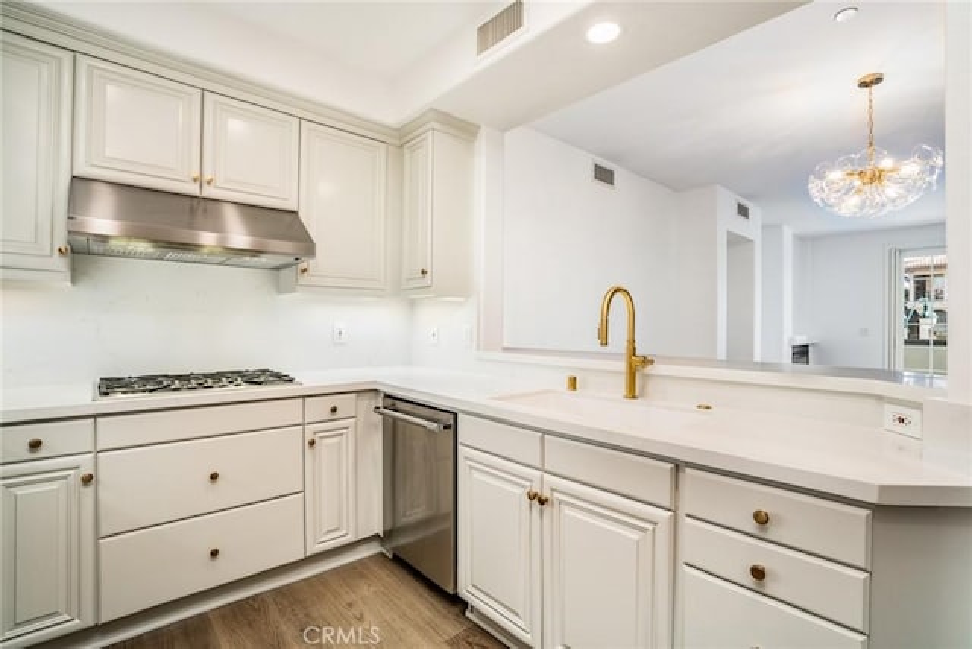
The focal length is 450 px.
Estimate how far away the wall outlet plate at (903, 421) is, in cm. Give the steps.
Endpoints: (884, 421), (922, 421)
Physical span: about 10.1 cm
Span in pixels = 922 - 884 = 38 px
Depth = focal length * physical span / span in pixels = 450 * 10.1 / 38 = 119.6 cm
